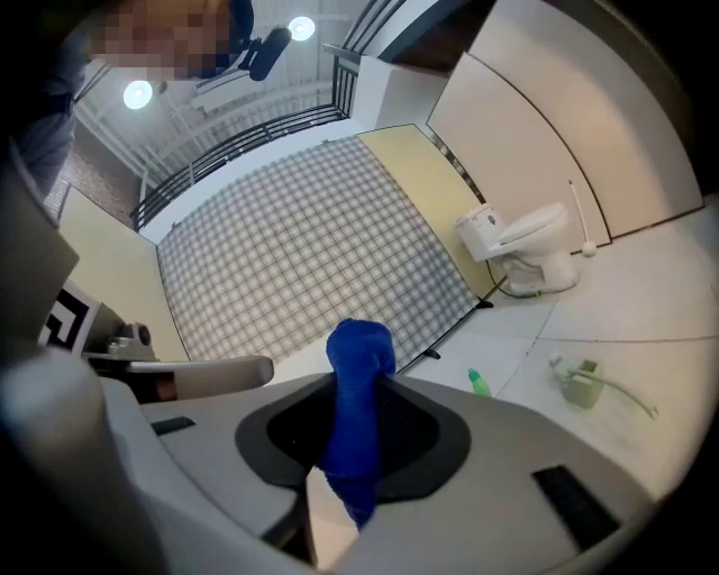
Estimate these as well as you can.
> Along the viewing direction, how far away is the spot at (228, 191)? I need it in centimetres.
93.4 centimetres
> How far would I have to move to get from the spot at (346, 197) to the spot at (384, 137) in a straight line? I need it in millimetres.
777 millimetres
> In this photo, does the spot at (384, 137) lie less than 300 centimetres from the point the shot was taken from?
yes
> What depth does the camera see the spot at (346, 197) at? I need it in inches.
41.4 inches
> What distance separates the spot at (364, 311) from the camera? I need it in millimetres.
966 millimetres
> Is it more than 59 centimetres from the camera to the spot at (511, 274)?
yes
